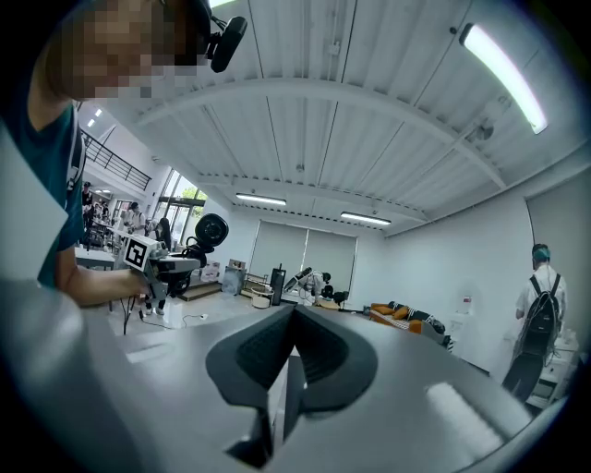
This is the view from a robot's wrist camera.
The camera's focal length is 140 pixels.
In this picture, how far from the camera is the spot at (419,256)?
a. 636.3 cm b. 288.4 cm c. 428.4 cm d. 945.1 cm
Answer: b.
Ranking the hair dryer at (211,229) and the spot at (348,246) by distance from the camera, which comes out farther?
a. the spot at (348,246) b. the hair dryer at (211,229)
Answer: a.
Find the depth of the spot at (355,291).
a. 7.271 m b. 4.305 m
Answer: b.
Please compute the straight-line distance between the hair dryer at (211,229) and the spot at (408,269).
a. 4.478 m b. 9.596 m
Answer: a.
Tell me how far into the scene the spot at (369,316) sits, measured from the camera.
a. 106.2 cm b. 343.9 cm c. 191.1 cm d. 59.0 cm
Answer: b.
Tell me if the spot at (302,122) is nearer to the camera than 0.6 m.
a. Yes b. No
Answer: b.
